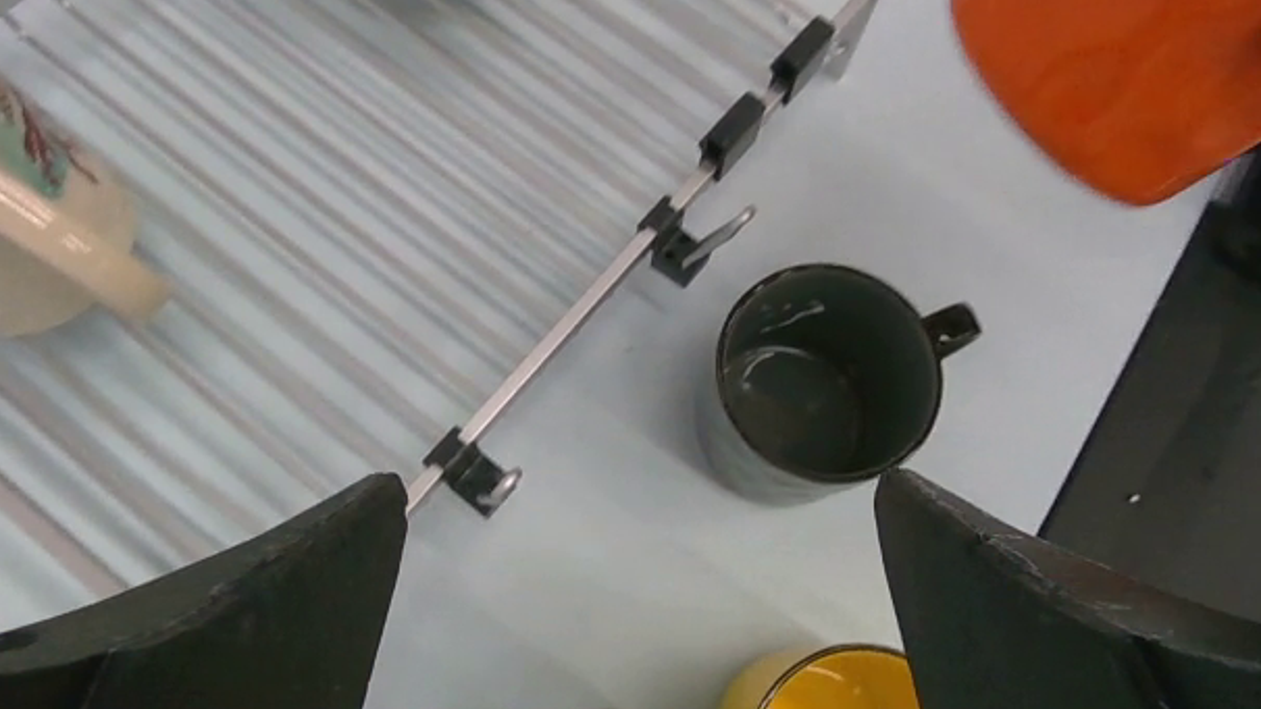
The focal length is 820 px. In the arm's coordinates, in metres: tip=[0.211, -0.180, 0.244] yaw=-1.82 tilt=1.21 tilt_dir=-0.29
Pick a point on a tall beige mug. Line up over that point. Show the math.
Tall beige mug: pixel (55, 223)
Going straight down, the gripper lands at: (596, 599)
Offset right in the image ≈ -0.187 m
Offset up in the image ≈ 0.112 m
Image right, in the arm's axes = (cos(yaw), sin(yaw)) = (cos(-1.82), sin(-1.82)) = (-0.247, -0.969)
Image up, in the arm's axes = (-sin(yaw), cos(yaw)) = (0.969, -0.247)
Move = offset right × image right + offset up × image up = -0.187 × (-0.247, -0.969) + 0.112 × (0.969, -0.247) = (0.155, 0.154) m
New position = tip + move = (0.211, -0.180) + (0.155, 0.154) = (0.366, -0.026) m
Length of the move = √(0.155² + 0.154²) = 0.218 m
Already lined up (within 0.02 m)? 0.218 ≥ 0.02, so no
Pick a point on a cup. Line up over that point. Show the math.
Cup: pixel (822, 396)
Going straight down, the gripper lands at: (596, 599)
Offset right in the image ≈ 0.108 m
Offset up in the image ≈ 0.096 m
Image right, in the arm's axes = (cos(yaw), sin(yaw)) = (cos(-1.82), sin(-1.82)) = (-0.247, -0.969)
Image up, in the arm's axes = (-sin(yaw), cos(yaw)) = (0.969, -0.247)
Move = offset right × image right + offset up × image up = 0.108 × (-0.247, -0.969) + 0.096 × (0.969, -0.247) = (0.066, -0.128) m
New position = tip + move = (0.211, -0.180) + (0.066, -0.128) = (0.277, -0.308) m
Length of the move = √(0.066² + (-0.128)²) = 0.144 m
Already lined up (within 0.02 m)? 0.144 ≥ 0.02, so no
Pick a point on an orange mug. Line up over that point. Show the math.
Orange mug: pixel (1133, 25)
Going straight down, the gripper lands at: (596, 599)
Offset right in the image ≈ 0.106 m
Offset up in the image ≈ 0.099 m
Image right, in the arm's axes = (cos(yaw), sin(yaw)) = (cos(-1.82), sin(-1.82)) = (-0.247, -0.969)
Image up, in the arm's axes = (-sin(yaw), cos(yaw)) = (0.969, -0.247)
Move = offset right × image right + offset up × image up = 0.106 × (-0.247, -0.969) + 0.099 × (0.969, -0.247) = (0.070, -0.127) m
New position = tip + move = (0.211, -0.180) + (0.070, -0.127) = (0.281, -0.307) m
Length of the move = √(0.070² + (-0.127)²) = 0.145 m
Already lined up (within 0.02 m)? 0.145 ≥ 0.02, so no
